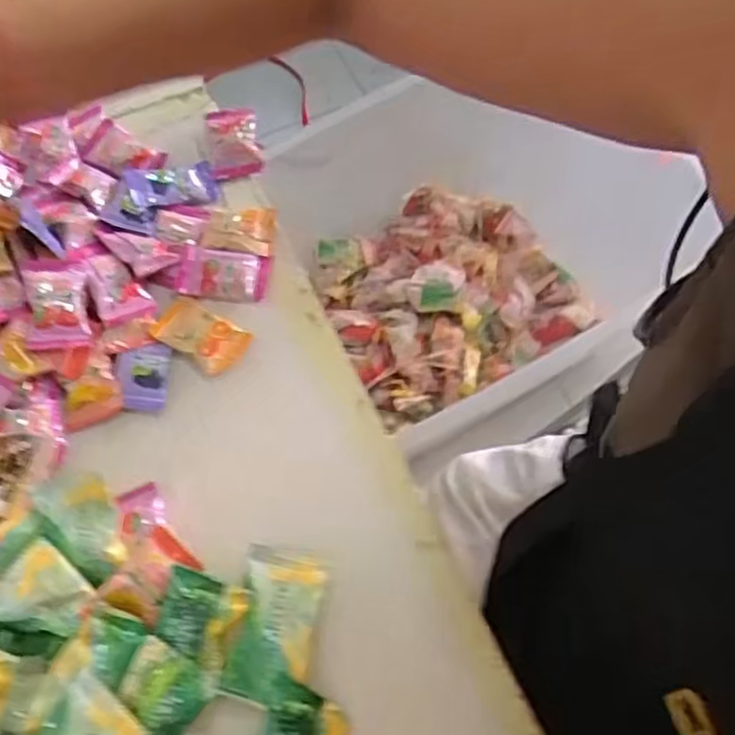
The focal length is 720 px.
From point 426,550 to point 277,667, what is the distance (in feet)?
0.312

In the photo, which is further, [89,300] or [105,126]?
[105,126]

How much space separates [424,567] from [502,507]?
0.757ft

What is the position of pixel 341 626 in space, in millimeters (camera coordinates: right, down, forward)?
(-15, 126, 364)

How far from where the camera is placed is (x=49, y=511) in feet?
1.109

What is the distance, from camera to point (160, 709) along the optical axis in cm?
32.6

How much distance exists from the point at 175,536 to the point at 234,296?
0.145 metres

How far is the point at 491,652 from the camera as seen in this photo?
1.218 ft

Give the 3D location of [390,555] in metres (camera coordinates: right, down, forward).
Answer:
(0.009, 0.094, 0.379)

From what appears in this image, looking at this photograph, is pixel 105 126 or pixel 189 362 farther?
pixel 105 126

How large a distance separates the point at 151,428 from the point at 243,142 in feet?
0.678

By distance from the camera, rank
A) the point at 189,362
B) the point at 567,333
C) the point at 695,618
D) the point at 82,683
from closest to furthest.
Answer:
the point at 82,683 → the point at 189,362 → the point at 695,618 → the point at 567,333

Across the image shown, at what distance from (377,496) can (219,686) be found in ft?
0.394

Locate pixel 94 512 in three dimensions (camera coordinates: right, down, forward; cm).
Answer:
(-13.6, 7.2, 34.2)

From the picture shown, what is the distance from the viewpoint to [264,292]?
431 mm

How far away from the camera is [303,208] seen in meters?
1.293

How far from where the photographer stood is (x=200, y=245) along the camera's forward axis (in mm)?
434

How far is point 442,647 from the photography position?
1.212ft

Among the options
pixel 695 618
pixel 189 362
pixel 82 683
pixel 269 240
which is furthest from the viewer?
pixel 695 618

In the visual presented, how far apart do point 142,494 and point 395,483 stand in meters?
0.133

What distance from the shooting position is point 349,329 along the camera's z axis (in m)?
1.103

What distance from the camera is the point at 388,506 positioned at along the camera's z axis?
0.386m

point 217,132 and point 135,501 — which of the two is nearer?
point 135,501
